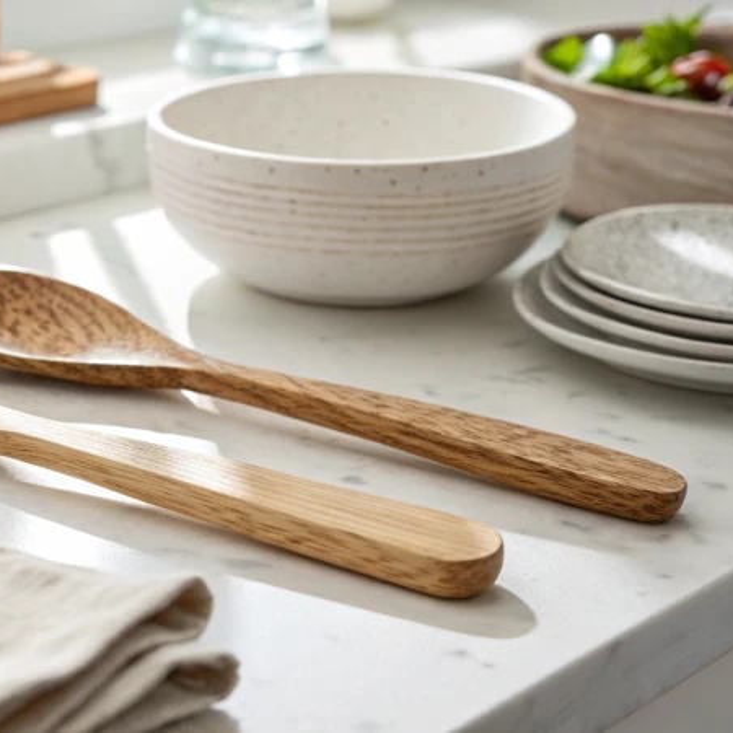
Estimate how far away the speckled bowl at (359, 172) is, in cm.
83.3
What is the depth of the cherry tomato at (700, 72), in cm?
115.6
